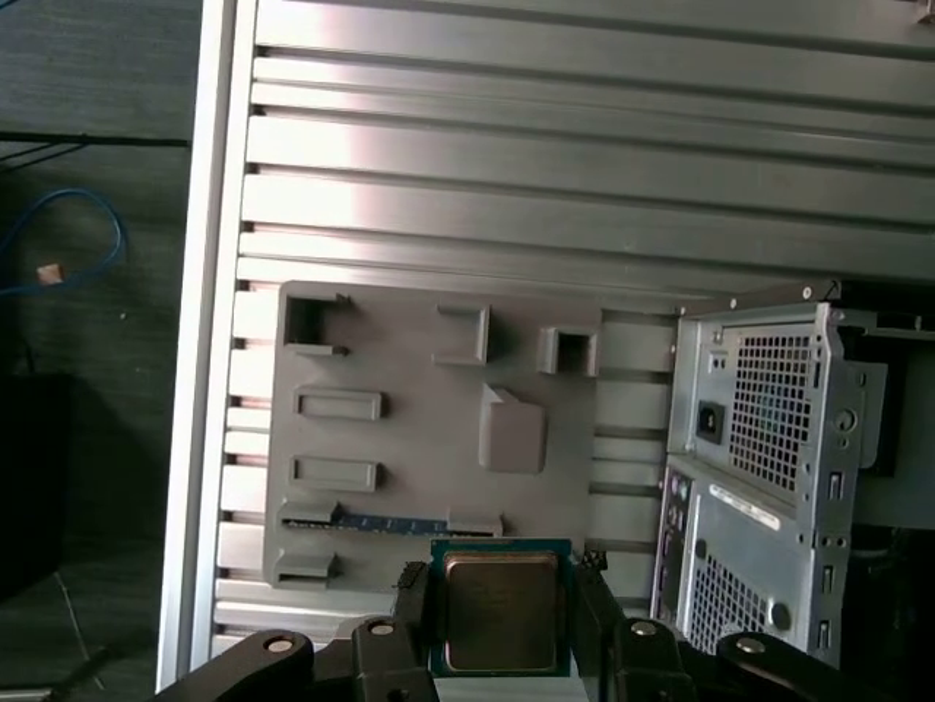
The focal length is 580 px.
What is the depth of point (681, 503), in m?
0.36
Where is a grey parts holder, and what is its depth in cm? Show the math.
Location: (424, 423)
Edges: (270, 433), (591, 451)
Span in the image = √((591 - 270)² + (451 - 433)²) = 322 px
True span ≈ 21.7 cm
Distance = focal length × true span / span in the image = 580 × 21.7 / 322 = 39.1 cm
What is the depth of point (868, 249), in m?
0.40
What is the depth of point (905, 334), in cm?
23.1
